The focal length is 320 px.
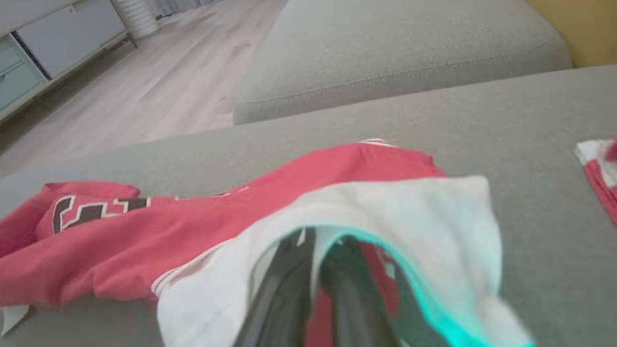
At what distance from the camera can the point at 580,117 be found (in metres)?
0.252

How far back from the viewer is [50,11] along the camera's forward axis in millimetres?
2056

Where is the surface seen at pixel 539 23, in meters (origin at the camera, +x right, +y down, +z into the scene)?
(0.350, -0.227, 0.472)

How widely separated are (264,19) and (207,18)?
90.8 centimetres

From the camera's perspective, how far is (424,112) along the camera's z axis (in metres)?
0.318

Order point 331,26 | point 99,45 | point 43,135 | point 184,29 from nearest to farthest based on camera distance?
1. point 331,26
2. point 43,135
3. point 99,45
4. point 184,29

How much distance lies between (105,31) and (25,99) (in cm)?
90.8

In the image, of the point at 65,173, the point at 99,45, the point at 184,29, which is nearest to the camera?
the point at 65,173

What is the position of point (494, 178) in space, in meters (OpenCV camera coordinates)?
(0.131, 0.003, 0.223)

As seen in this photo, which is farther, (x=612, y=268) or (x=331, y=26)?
(x=331, y=26)

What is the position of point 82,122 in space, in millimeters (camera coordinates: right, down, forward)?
(-1225, -279, 1756)

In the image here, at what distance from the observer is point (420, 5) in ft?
1.897

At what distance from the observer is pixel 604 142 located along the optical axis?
0.207 meters

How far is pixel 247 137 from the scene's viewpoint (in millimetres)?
373

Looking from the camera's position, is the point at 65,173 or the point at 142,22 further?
the point at 142,22

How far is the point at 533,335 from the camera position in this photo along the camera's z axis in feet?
0.468

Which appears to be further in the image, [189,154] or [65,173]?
[65,173]

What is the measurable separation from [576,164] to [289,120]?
0.271 m

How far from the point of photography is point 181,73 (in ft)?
6.253

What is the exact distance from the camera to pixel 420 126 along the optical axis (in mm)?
297

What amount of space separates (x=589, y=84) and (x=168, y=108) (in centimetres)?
158.0

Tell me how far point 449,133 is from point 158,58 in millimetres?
2489

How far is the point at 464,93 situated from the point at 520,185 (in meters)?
0.153
